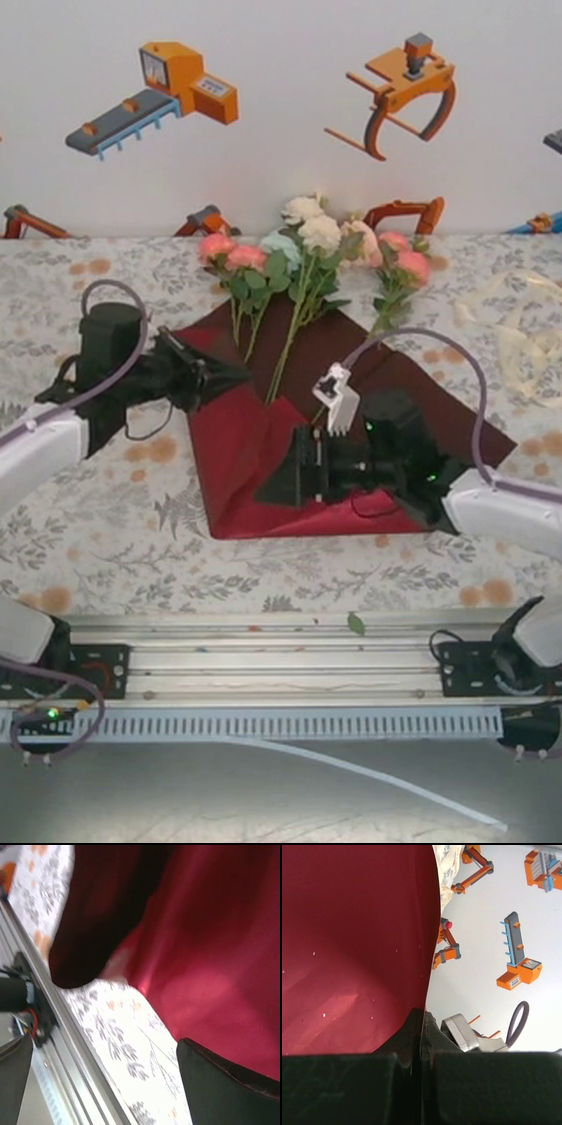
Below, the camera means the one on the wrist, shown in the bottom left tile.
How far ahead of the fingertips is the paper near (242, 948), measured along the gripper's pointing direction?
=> approximately 3.0 inches
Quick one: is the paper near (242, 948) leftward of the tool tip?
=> no
